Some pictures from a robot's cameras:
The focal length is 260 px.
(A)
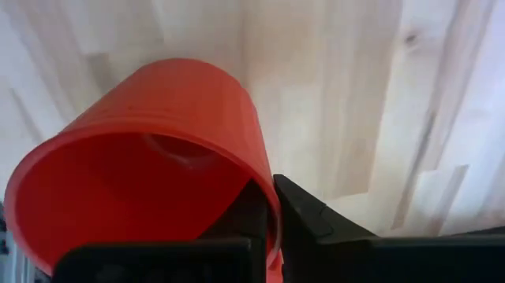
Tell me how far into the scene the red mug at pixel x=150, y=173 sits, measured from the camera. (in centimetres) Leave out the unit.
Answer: 14.5
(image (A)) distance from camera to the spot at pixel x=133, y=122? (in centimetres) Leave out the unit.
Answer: 6.9
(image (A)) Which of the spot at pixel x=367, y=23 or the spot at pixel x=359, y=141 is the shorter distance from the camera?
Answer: spot at pixel x=367, y=23
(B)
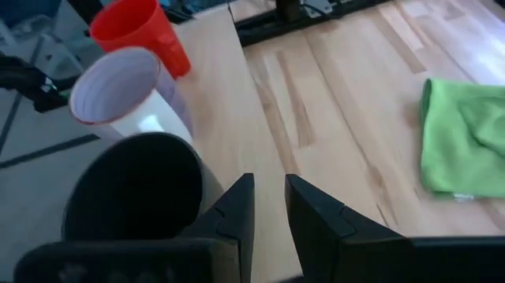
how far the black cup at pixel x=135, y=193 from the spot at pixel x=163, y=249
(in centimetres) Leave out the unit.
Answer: 13.9
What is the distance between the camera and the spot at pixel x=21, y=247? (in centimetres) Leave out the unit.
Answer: 141.8
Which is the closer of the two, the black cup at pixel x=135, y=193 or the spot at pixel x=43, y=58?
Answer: black cup at pixel x=135, y=193
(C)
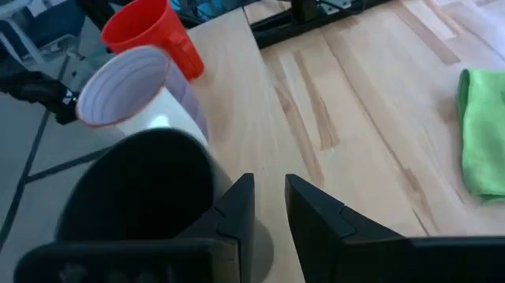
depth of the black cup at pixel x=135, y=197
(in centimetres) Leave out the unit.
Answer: 14.3
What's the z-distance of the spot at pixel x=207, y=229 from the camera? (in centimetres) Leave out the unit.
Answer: 6.1
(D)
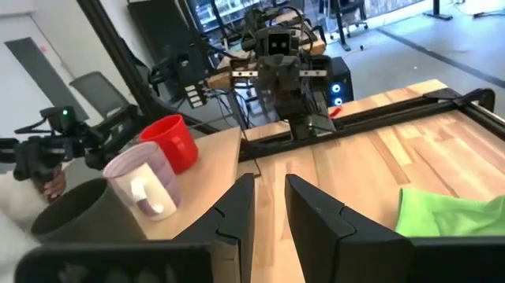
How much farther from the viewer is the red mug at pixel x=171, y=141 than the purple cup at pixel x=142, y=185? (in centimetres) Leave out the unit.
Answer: 11.4
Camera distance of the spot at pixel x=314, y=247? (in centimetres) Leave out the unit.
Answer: 7.6
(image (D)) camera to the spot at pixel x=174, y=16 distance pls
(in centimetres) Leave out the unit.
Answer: 364.2
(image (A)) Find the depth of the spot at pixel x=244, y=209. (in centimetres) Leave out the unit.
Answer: 7.3
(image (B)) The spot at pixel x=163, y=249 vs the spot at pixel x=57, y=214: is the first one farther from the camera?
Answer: No
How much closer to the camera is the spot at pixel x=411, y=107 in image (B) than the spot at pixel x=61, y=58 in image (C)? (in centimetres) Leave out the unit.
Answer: 193.3
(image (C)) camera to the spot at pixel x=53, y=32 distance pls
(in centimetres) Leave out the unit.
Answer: 180.8
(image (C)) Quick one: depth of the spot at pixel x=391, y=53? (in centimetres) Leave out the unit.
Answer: 45.0
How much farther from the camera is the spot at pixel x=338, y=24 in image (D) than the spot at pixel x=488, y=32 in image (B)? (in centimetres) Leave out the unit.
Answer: 429.7
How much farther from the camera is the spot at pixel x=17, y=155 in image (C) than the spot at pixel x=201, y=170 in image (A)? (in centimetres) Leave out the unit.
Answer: 195.0
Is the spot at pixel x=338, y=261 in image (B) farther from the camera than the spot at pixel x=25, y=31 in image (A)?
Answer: No
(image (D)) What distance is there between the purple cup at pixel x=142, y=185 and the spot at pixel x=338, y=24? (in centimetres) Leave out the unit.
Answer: 525.5
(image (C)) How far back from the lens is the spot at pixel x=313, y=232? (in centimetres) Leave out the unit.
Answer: 7.6
